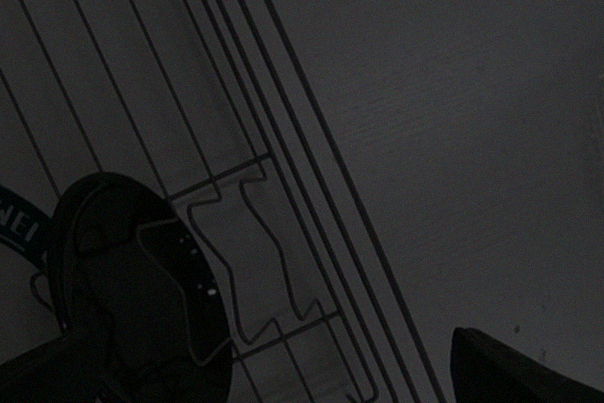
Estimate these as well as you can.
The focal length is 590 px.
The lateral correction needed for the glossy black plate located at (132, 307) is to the left.
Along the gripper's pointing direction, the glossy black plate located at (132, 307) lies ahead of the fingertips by 3.9 in.
